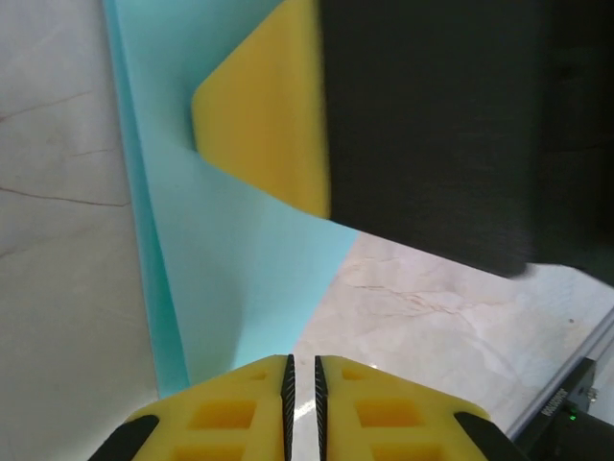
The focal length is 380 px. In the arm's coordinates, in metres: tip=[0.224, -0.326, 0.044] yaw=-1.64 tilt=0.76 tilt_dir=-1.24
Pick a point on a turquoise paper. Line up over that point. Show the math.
Turquoise paper: pixel (240, 268)
Going straight down, the gripper lands at: (249, 340)
Offset right in the image ≈ -0.002 m
Offset up in the image ≈ 0.023 m
Image right, in the arm's axes = (cos(yaw), sin(yaw)) = (cos(-1.64), sin(-1.64)) = (-0.069, -0.998)
Image up, in the arm's axes = (-sin(yaw), cos(yaw)) = (0.998, -0.069)
Move = offset right × image right + offset up × image up = -0.002 × (-0.069, -0.998) + 0.023 × (0.998, -0.069) = (0.023, 0.000) m
Goal = tip + move = (0.224, -0.326) + (0.023, 0.000) = (0.247, -0.326) m
Distance to move = √(0.023² + 0.000²) = 0.023 m
Lined up before the move (within 0.02 m)? 0.023 ≥ 0.02, so no
